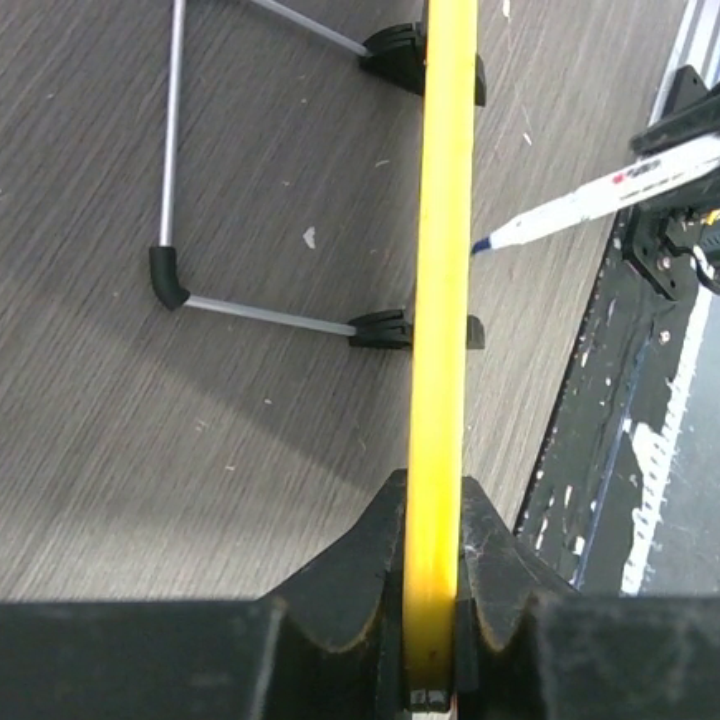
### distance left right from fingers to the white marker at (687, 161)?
0.074 m to the right

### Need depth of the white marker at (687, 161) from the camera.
0.206 m

